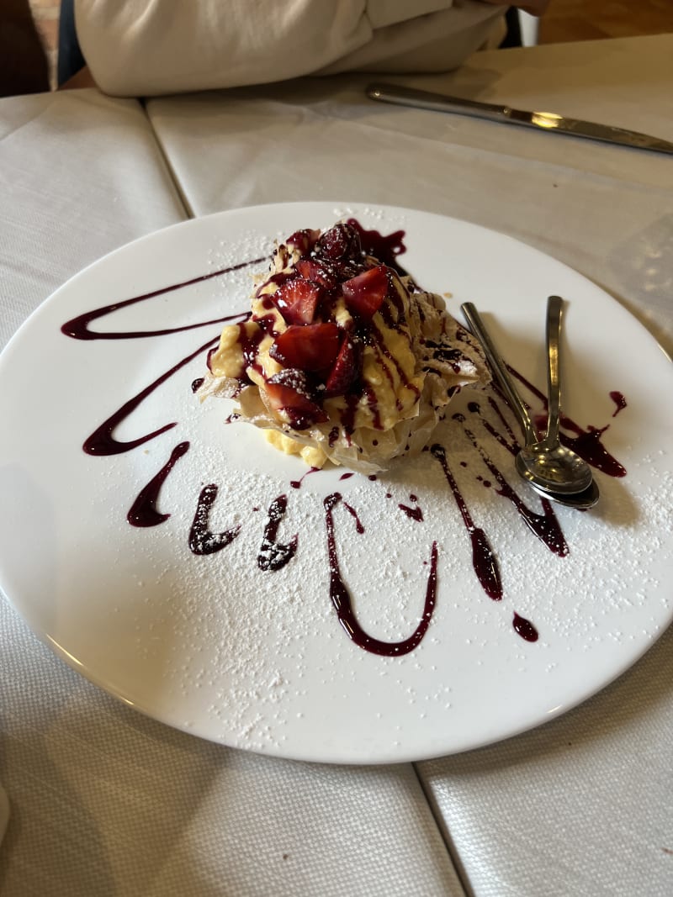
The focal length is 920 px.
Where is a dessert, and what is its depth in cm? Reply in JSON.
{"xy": [344, 356], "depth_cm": 36.7}
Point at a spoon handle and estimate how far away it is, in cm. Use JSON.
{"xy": [552, 368], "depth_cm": 42.9}
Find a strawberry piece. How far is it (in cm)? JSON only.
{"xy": [307, 346], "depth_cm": 37.0}
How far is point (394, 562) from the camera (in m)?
0.368
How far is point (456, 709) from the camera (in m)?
0.325
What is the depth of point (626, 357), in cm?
43.4
